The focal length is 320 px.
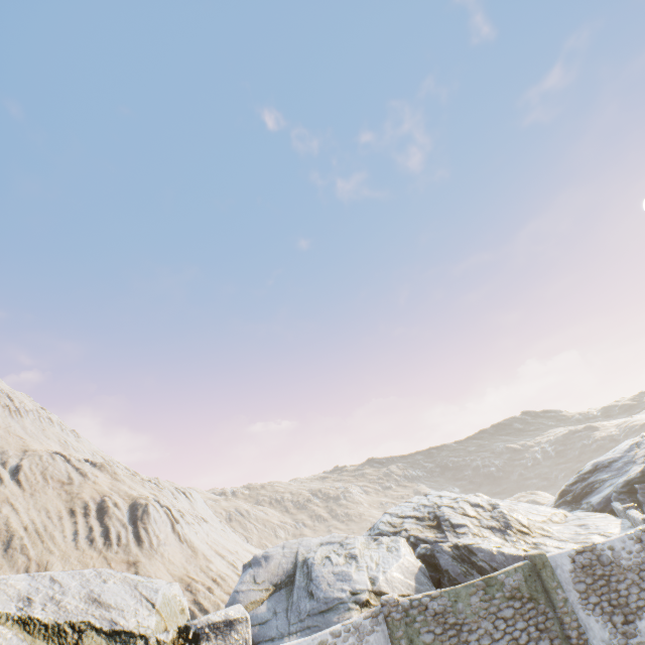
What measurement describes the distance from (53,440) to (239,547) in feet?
116

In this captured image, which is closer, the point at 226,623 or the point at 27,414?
the point at 226,623

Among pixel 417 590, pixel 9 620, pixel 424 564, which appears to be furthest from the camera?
pixel 424 564

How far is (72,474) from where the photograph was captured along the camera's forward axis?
3994 centimetres

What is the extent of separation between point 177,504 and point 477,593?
4481cm

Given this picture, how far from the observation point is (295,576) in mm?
15859

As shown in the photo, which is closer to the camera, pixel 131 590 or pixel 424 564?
pixel 131 590

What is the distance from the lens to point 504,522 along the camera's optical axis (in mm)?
20328

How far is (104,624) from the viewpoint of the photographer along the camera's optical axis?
1031cm

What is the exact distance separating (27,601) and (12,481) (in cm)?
3615

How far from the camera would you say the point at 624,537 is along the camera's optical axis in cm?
1356

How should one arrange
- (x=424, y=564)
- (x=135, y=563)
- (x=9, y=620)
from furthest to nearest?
1. (x=135, y=563)
2. (x=424, y=564)
3. (x=9, y=620)

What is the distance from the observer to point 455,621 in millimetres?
12000

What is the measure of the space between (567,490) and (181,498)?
6712cm

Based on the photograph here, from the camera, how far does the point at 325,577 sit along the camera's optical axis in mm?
14672

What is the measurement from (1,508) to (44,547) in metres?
7.23

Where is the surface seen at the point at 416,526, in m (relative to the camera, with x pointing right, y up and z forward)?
(6.19, -13.41, 21.19)

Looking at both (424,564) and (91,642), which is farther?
(424,564)

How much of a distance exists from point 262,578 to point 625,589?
51.2ft

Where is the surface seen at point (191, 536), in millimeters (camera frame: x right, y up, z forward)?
(-14556, -23885, 35969)

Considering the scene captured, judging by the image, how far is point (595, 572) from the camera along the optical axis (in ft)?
42.2

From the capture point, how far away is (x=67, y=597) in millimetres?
10969

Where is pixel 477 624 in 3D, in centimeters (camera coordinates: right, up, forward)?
(574, -1119, 1196)
